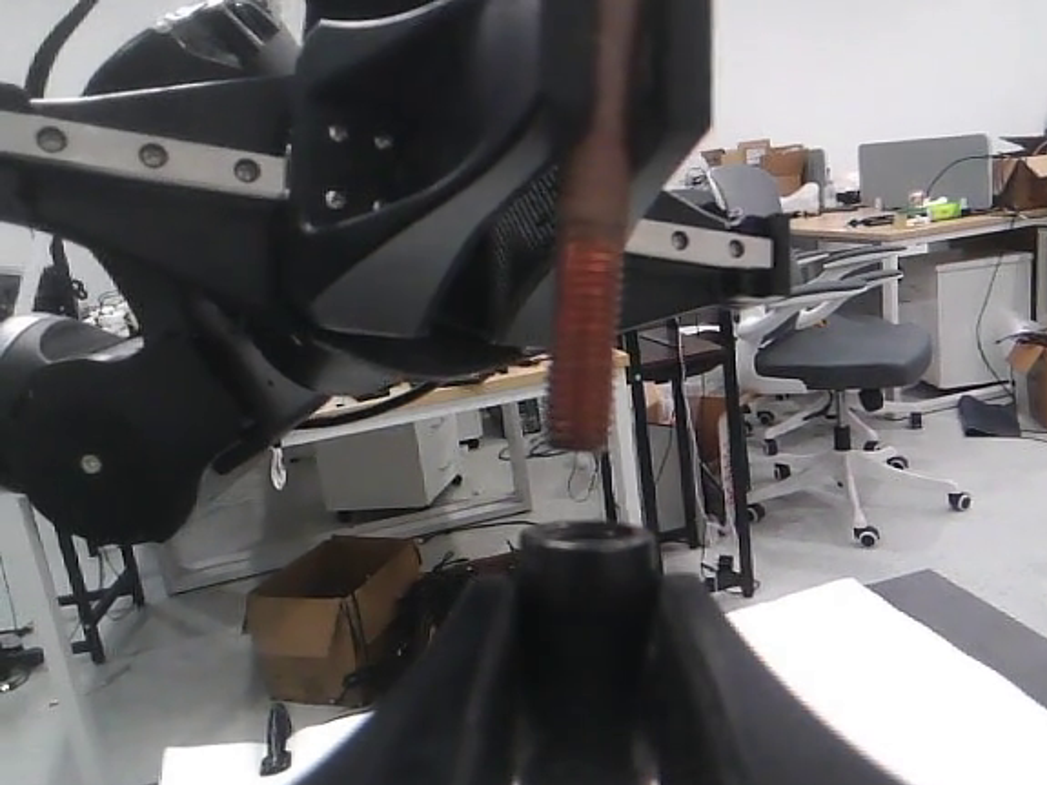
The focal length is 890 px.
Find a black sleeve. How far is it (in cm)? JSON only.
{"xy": [587, 702], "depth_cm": 10.6}
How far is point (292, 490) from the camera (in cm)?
344.8
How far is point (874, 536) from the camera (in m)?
2.496
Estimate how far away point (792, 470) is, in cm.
298.3
